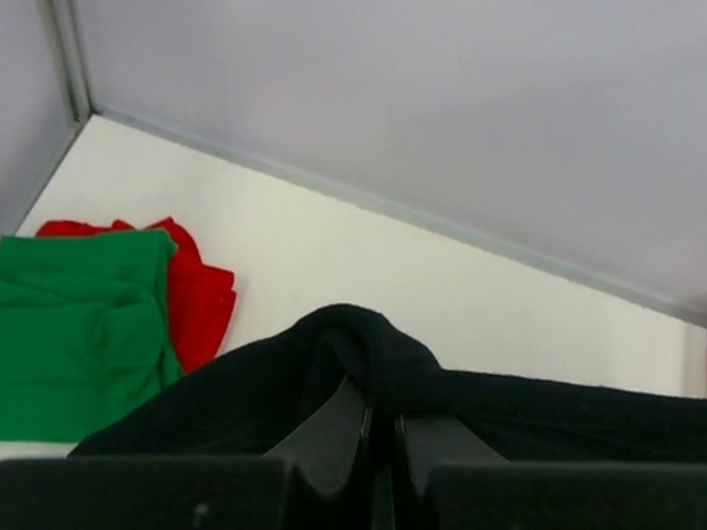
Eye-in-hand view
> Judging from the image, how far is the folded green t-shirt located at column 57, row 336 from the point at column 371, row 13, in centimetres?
About 43.8 centimetres
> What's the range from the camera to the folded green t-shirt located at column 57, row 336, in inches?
About 22.1 inches
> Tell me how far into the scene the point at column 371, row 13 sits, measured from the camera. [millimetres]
About 585 millimetres
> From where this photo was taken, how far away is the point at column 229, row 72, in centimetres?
About 69.0 centimetres
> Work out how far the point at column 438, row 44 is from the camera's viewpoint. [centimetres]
About 59.5 centimetres
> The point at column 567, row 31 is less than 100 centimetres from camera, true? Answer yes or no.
Yes
